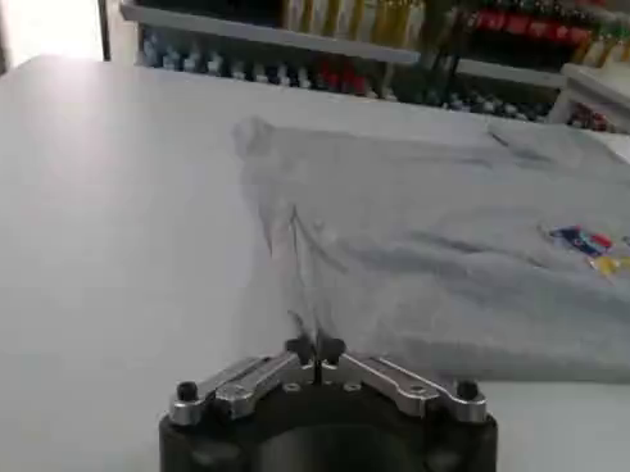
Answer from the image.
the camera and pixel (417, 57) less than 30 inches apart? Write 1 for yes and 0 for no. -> 0
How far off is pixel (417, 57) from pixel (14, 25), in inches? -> 63.4
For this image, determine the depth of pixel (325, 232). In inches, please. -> 12.4
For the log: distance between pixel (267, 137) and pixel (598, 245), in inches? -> 12.9
